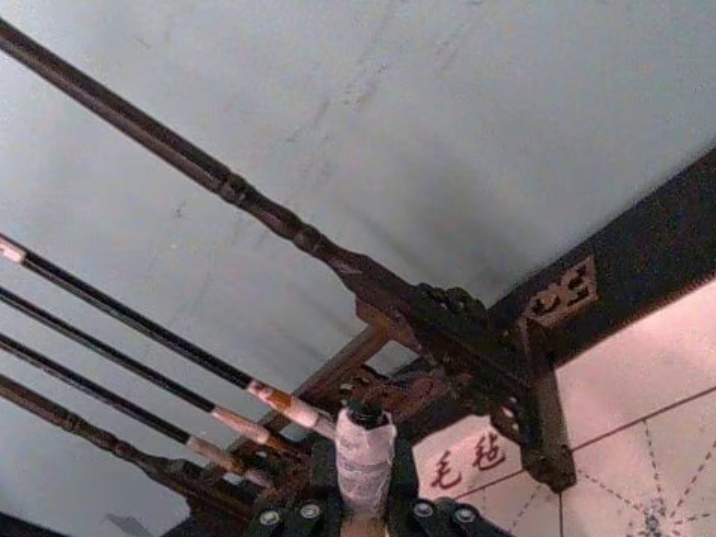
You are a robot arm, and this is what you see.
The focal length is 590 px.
- does the end cap at (x=363, y=458) sit closer to the lens than pixel (x=606, y=143) does
Options: Yes | No
- Yes
- How far from the camera would you say pixel (x=50, y=119) is?
Options: 39 cm | 83 cm | 57 cm | 27 cm
- 39 cm
- At what distance from the camera does pixel (x=567, y=254) appear?
Options: 18 cm | 39 cm | 4 cm | 8 cm
- 39 cm
- How far is the end cap at (x=363, y=458) away from pixel (x=567, y=254)?
Options: 28 cm | 16 cm | 9 cm
- 28 cm
- pixel (x=145, y=29) vs pixel (x=546, y=260), which is further away
Options: pixel (x=145, y=29) | pixel (x=546, y=260)
- pixel (x=546, y=260)
